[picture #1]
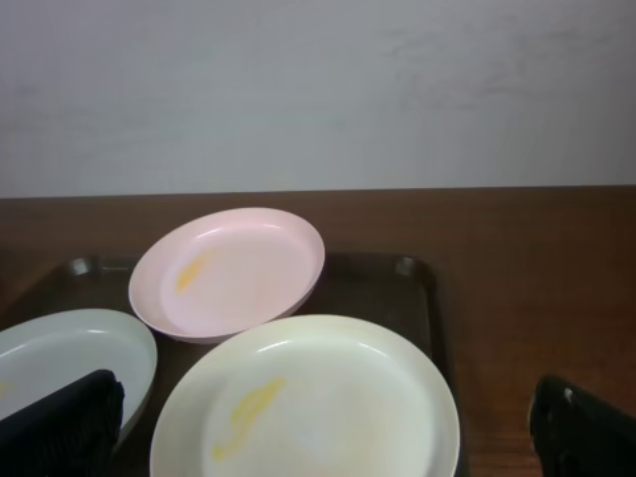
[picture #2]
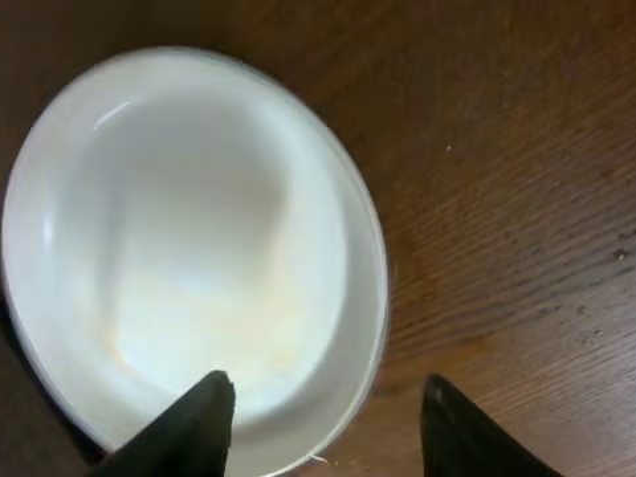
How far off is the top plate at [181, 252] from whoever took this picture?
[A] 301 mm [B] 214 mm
B
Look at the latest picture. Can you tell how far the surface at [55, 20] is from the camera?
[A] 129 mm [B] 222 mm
B
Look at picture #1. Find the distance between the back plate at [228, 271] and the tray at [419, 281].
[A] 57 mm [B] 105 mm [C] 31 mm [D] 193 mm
D
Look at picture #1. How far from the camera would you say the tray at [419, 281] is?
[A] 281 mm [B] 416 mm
B
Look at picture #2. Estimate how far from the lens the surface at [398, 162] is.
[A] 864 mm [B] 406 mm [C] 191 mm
C
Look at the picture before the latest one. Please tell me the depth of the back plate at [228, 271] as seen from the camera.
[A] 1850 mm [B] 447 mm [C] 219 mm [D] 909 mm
B
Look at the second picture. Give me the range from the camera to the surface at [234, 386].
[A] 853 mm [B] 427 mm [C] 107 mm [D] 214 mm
D
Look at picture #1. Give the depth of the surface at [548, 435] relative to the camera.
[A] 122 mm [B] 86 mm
B
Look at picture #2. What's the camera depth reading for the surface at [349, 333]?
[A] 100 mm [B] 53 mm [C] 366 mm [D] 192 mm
D
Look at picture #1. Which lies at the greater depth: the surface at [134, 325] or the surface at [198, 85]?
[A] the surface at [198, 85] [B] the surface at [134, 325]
A
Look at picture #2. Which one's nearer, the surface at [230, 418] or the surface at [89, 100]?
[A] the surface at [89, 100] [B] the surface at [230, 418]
B
